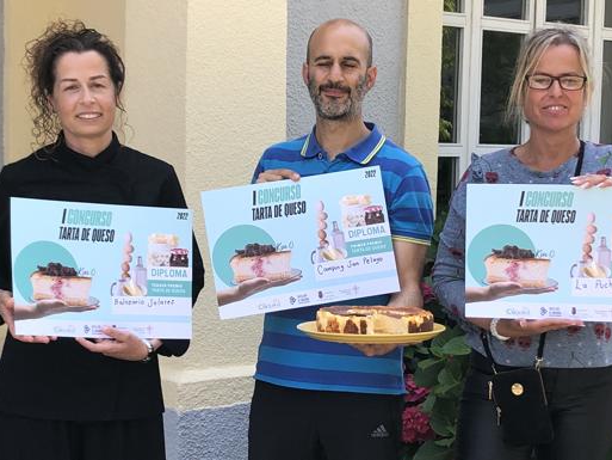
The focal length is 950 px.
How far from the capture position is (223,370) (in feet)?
15.1

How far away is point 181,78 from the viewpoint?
14.5 feet

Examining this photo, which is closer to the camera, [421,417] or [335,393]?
[335,393]

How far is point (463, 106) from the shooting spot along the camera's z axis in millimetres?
6047

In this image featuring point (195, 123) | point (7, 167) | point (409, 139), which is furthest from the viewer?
point (409, 139)

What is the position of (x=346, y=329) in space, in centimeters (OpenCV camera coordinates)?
(12, 30, 285)

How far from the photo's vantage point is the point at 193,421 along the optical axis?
14.8ft

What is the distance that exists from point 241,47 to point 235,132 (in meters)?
0.41

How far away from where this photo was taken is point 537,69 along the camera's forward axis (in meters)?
2.89

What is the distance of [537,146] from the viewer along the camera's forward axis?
2.97 meters

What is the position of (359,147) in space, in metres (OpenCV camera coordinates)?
(0.18, -0.28, 3.16)

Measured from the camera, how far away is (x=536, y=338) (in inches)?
114

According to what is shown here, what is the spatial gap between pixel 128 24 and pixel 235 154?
0.84 metres

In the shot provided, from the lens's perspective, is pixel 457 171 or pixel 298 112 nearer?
pixel 298 112

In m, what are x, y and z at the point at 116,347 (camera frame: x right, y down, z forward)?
(-0.55, 0.34, 2.75)

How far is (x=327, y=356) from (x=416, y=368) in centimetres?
169

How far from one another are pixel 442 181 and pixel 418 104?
873 millimetres

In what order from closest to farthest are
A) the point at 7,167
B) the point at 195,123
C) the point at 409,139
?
the point at 7,167 → the point at 195,123 → the point at 409,139

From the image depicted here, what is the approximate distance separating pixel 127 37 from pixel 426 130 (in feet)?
5.80

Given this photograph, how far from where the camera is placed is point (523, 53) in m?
2.97

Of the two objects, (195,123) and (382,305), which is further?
(195,123)

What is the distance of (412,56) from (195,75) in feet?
4.73

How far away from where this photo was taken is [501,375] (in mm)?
2892
